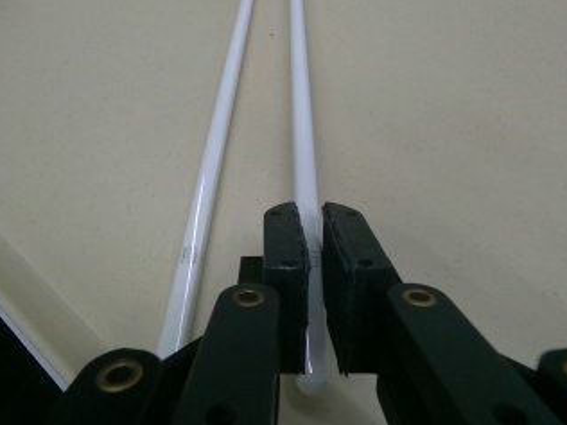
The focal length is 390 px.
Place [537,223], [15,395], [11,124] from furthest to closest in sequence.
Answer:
[11,124], [537,223], [15,395]

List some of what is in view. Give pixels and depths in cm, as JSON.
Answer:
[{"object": "tray", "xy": [478, 131], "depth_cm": 14.5}]

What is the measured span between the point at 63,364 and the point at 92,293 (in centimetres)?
2.5

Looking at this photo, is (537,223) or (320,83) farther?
(320,83)

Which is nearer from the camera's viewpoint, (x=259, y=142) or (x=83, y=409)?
(x=83, y=409)

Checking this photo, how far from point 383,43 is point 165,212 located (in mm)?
114

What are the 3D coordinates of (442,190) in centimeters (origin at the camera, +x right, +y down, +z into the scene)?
(5.4, -0.7, 13.4)

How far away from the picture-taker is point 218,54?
0.165m

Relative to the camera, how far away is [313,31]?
170 millimetres

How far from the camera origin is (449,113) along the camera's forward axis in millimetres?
148

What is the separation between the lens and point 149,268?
12.4 cm

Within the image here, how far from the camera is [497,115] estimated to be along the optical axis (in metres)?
0.148

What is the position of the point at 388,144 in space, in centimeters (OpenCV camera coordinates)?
(3.8, -2.5, 14.3)

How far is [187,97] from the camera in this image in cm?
15.5

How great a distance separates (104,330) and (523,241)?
0.133 meters

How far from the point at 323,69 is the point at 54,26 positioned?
12.5cm

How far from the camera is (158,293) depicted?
0.120 m

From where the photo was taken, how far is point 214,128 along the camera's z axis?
0.480ft
